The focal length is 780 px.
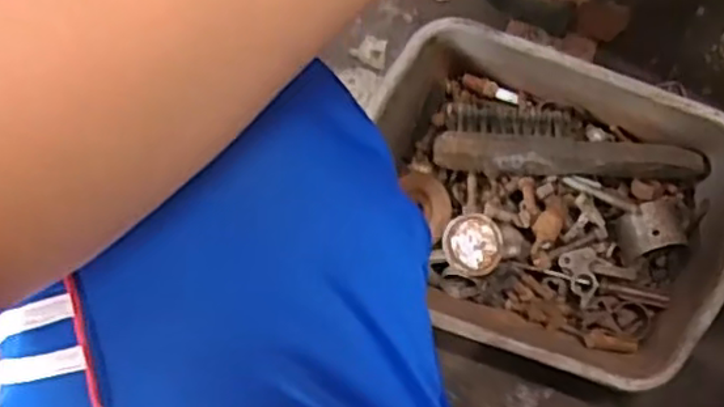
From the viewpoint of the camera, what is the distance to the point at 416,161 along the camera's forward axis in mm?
750

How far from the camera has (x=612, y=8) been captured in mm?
770

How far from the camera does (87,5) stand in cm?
22.9

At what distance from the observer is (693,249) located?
0.688 meters

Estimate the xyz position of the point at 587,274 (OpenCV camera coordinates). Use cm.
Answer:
(20.8, 6.5, 69.3)

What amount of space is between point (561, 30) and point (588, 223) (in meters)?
0.212

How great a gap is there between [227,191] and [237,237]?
17 mm

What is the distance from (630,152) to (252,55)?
517 millimetres

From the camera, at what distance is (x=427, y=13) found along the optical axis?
812 millimetres

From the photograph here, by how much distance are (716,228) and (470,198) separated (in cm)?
22.9

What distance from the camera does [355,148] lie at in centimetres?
34.7

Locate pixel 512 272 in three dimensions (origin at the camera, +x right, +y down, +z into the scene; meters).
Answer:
(0.144, 0.066, 0.730)

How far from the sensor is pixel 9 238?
0.248 m

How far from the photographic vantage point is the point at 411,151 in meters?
0.765

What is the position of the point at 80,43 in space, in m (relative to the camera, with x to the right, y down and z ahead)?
(-0.069, -0.041, 0.229)

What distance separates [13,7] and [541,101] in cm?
57.4

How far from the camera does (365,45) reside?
0.819 m
